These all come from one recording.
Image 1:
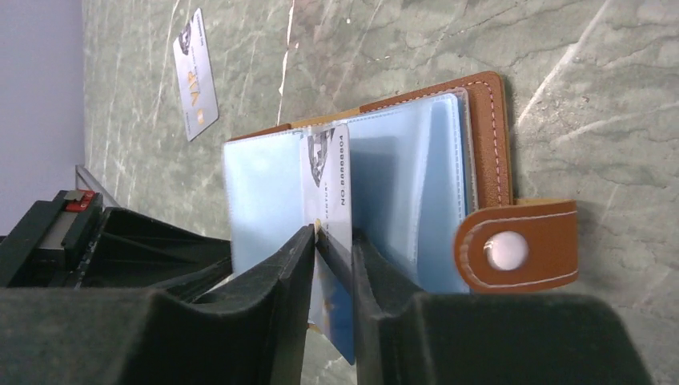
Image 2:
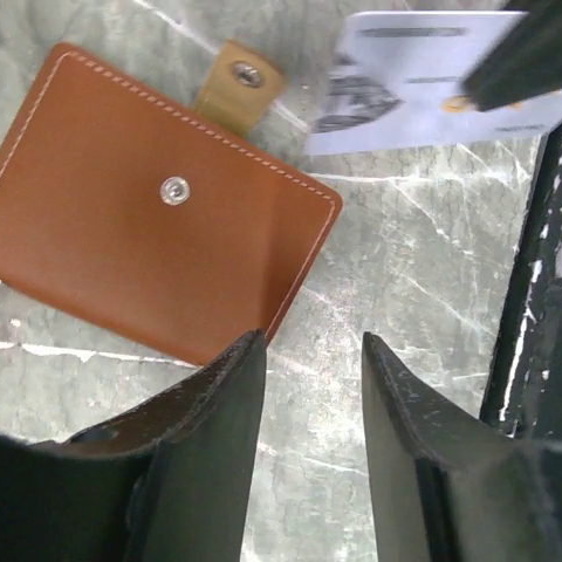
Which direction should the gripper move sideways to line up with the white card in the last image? Right
